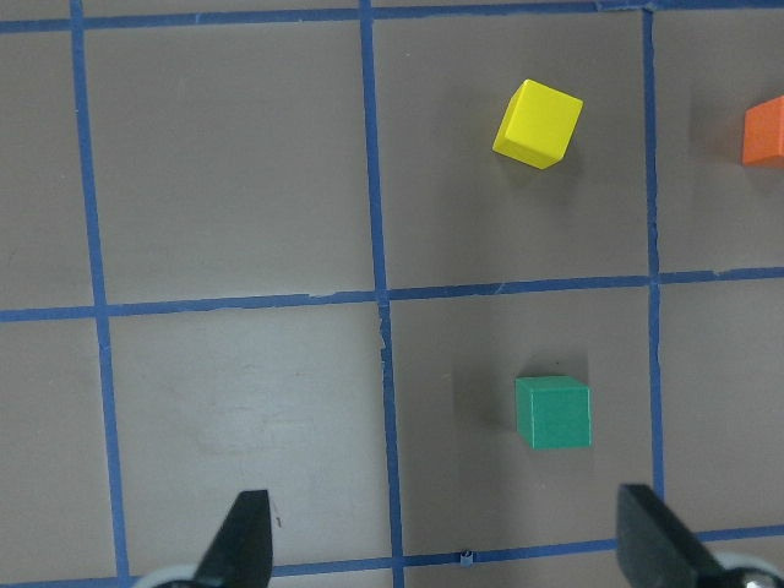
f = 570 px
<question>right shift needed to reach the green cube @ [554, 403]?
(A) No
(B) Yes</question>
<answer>B</answer>
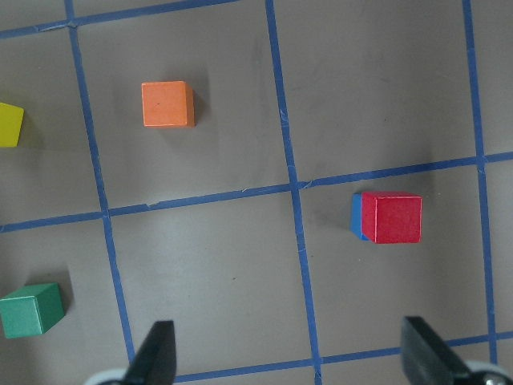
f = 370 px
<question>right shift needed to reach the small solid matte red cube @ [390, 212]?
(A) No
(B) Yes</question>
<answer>B</answer>
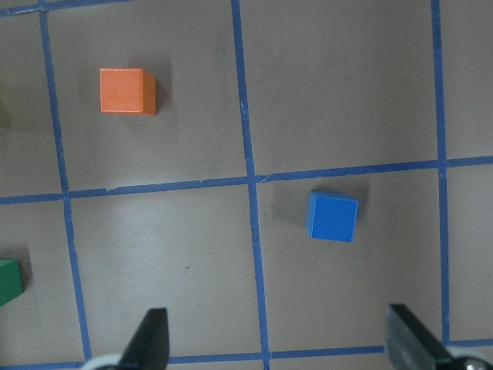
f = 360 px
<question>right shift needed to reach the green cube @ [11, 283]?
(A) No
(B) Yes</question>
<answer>A</answer>
